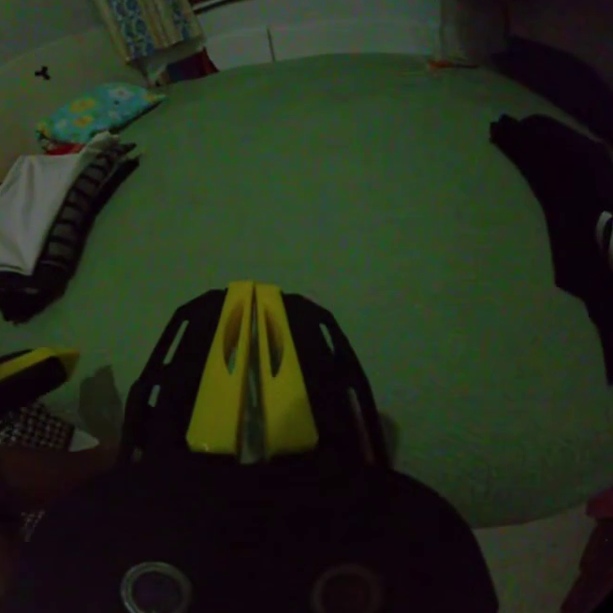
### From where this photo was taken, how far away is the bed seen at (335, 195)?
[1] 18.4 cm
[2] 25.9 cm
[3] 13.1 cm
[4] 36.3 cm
4

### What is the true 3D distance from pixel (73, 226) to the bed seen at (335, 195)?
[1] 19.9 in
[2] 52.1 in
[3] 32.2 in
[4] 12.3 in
1

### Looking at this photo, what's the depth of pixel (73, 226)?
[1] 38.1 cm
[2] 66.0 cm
1

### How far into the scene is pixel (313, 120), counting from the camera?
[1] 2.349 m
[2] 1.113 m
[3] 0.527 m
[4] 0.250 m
3

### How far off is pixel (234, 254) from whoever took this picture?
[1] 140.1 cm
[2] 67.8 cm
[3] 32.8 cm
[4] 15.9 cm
3

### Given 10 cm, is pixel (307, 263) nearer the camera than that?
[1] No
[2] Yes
1

